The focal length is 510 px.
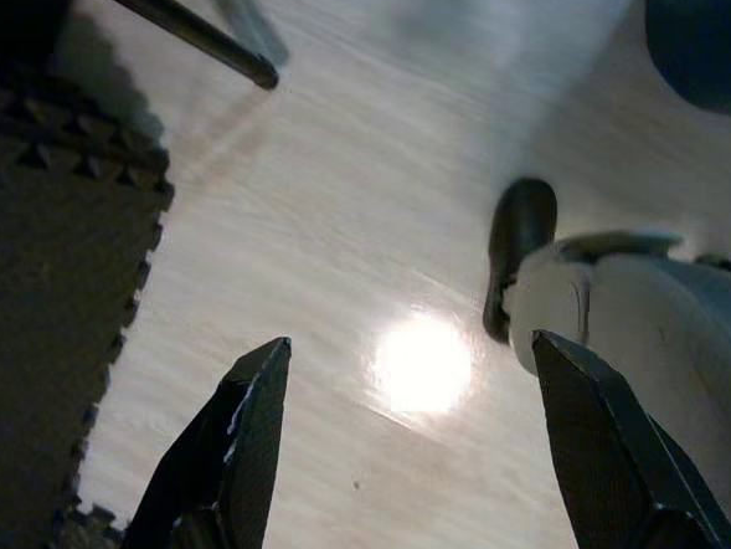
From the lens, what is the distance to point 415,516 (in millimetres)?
660

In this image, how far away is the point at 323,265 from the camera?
2.036ft

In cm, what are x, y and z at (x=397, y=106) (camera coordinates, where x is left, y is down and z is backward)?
(-3.7, -19.1, -56.7)

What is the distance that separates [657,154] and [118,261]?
2.047 ft

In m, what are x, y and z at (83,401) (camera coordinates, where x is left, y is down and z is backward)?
(0.365, 0.165, -0.654)

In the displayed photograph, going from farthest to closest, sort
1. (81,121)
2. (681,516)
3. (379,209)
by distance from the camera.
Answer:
1. (379,209)
2. (81,121)
3. (681,516)

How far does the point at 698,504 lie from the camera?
0.066m

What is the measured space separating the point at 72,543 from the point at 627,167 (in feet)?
2.886

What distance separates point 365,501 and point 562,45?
0.603m

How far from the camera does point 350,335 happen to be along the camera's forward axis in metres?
0.635

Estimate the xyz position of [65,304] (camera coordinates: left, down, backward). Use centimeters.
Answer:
(31.8, 3.2, -53.5)

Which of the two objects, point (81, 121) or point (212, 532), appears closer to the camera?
point (212, 532)

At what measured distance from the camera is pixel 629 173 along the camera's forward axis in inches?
21.64

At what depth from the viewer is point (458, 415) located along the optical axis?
2.126 feet

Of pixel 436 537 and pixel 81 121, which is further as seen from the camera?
pixel 436 537

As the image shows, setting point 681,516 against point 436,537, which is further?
point 436,537

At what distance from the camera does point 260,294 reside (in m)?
0.633

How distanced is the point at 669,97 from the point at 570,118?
114 millimetres

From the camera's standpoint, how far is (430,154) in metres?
0.575

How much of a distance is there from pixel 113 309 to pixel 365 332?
0.311 meters

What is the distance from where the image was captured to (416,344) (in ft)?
2.077

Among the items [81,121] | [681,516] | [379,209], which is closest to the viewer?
[681,516]

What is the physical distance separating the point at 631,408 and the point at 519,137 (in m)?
0.520
